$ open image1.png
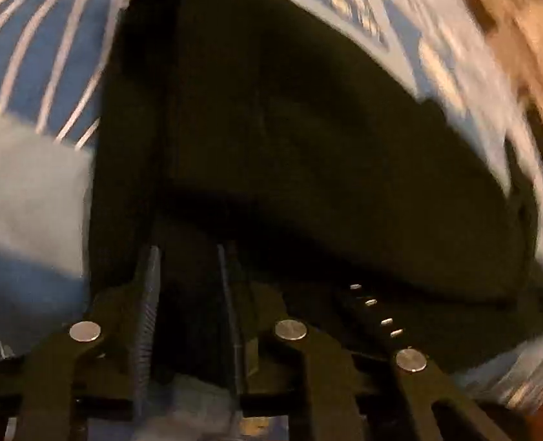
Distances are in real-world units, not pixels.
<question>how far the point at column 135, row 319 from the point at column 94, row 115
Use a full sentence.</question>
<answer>The direct distance between the point at column 135, row 319 and the point at column 94, row 115 works out to 104 millimeters.</answer>
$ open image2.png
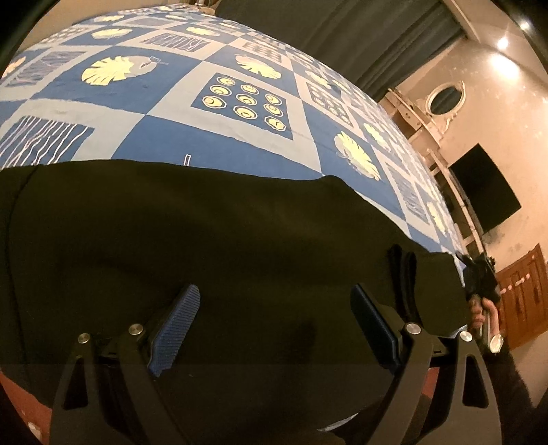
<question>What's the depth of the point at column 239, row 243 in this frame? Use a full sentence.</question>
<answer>Measured from the camera, the point at column 239, row 243 is 137 millimeters away.</answer>
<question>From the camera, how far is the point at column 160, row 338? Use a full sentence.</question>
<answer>The range from the camera to the point at column 160, row 338 is 63 millimeters.</answer>
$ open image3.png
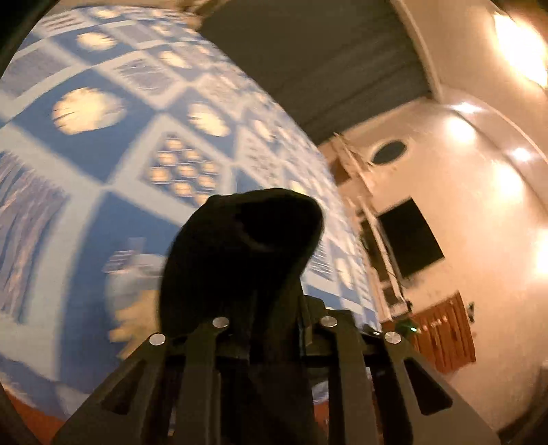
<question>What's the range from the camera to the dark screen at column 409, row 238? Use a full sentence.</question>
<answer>The distance from the camera to the dark screen at column 409, row 238 is 1898 millimeters.</answer>
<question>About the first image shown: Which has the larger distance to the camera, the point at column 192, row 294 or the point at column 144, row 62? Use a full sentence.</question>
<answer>Comparing how far the point at column 192, row 294 and the point at column 144, row 62 are from the camera, the farther is the point at column 144, row 62.</answer>
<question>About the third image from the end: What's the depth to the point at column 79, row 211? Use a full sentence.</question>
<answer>From where the picture was taken, the point at column 79, row 211 is about 135 millimeters away.</answer>
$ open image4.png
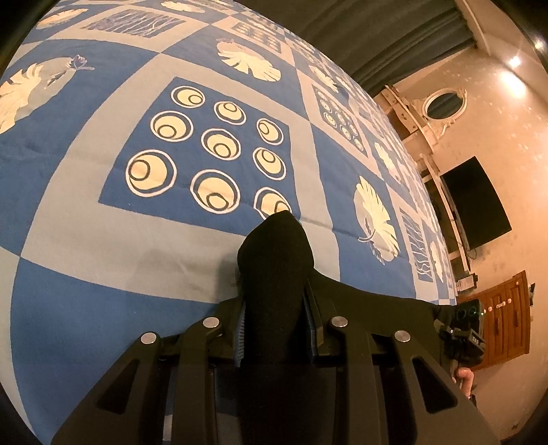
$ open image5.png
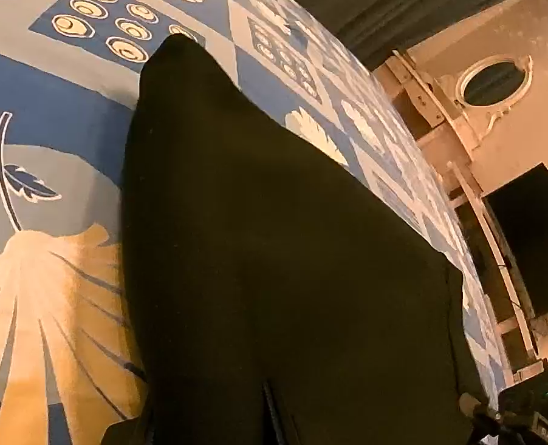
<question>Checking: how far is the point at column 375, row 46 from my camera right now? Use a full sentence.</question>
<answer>Along the camera's viewing axis, the point at column 375, row 46 is 3036 millimeters out.</answer>
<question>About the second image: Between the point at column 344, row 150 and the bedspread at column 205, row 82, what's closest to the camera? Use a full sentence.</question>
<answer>The point at column 344, row 150 and the bedspread at column 205, row 82 differ in depth, and the closer of them is the bedspread at column 205, row 82.</answer>
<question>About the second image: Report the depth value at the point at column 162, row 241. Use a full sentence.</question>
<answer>Relative to the camera, the point at column 162, row 241 sits at a depth of 113 millimeters.</answer>
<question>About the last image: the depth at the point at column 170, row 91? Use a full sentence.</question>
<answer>Seen from the camera, the point at column 170, row 91 lies at a depth of 177 millimeters.</answer>
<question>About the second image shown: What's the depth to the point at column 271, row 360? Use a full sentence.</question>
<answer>In camera coordinates, the point at column 271, row 360 has a depth of 110 millimeters.</answer>
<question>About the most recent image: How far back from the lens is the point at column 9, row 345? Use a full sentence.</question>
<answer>Looking through the camera, the point at column 9, row 345 is about 90 millimeters away.</answer>
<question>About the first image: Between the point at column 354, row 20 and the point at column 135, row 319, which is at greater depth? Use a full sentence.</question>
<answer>Of the point at column 354, row 20 and the point at column 135, row 319, the one sitting further away is the point at column 354, row 20.</answer>
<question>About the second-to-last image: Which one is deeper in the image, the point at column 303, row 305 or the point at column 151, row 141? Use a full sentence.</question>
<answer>Comparing the point at column 303, row 305 and the point at column 151, row 141, the more distant object is the point at column 151, row 141.</answer>
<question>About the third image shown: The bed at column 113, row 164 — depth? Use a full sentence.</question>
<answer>The bed at column 113, row 164 is at a depth of 227 millimeters.</answer>
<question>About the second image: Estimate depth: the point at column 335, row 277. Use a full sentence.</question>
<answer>Relative to the camera, the point at column 335, row 277 sits at a depth of 166 millimeters.</answer>
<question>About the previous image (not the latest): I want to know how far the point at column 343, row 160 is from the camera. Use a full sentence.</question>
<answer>The scene depth at the point at column 343, row 160 is 292 millimeters.</answer>
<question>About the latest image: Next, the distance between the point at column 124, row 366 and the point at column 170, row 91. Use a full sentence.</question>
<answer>From the point at column 124, row 366 to the point at column 170, row 91 it is 134 millimeters.</answer>
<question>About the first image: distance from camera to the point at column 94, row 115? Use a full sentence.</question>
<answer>The point at column 94, row 115 appears at a camera distance of 149 millimeters.</answer>
